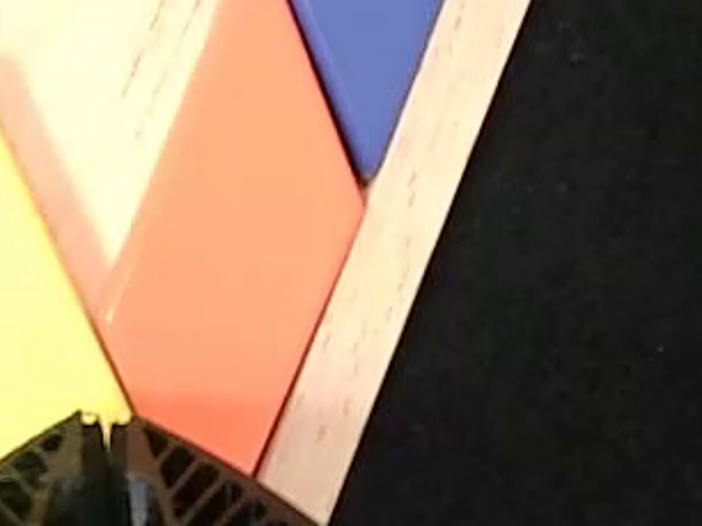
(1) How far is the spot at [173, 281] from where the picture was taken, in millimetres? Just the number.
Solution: 128
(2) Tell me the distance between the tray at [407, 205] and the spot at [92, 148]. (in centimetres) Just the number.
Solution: 4.0
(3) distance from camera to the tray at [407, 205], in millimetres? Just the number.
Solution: 135
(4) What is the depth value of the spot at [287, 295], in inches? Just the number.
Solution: 5.2
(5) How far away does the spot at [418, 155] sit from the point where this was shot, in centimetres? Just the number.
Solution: 13.5
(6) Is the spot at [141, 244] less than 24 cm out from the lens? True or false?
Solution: true
